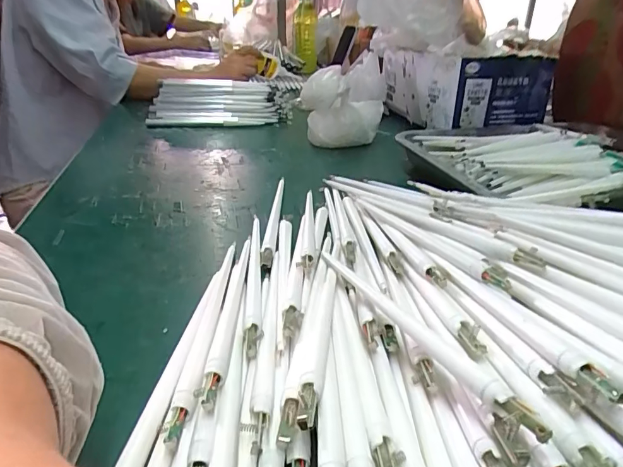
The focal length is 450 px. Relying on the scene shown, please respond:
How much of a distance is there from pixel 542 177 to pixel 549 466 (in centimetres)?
36.4

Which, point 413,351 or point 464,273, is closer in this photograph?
point 413,351

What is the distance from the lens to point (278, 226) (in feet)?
1.387

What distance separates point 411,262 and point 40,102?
1017mm

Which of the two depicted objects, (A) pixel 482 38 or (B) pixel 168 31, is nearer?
(A) pixel 482 38

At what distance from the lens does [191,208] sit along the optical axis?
472 millimetres

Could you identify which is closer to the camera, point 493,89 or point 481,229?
point 481,229

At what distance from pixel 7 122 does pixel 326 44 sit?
0.898m

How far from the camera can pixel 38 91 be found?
3.290 ft

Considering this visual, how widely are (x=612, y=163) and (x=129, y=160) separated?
0.557m

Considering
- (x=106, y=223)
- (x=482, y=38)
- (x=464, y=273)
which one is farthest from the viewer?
(x=482, y=38)

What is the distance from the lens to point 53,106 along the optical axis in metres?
1.012

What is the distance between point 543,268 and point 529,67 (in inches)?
19.72

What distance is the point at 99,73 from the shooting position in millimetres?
920

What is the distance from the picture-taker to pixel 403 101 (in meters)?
0.824

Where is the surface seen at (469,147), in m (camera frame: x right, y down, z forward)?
(0.183, -0.100, 0.524)

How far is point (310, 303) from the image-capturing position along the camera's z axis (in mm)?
291

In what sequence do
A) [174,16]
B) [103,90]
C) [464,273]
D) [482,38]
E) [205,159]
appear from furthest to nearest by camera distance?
1. [174,16]
2. [103,90]
3. [482,38]
4. [205,159]
5. [464,273]

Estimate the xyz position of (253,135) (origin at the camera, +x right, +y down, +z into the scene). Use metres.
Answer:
(-0.100, -0.167, 0.774)

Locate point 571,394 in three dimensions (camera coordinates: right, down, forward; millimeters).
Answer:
(111, 69, 192)

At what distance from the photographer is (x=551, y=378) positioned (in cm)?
20.3

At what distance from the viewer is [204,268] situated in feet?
1.189

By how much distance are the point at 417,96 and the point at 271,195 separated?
392 mm
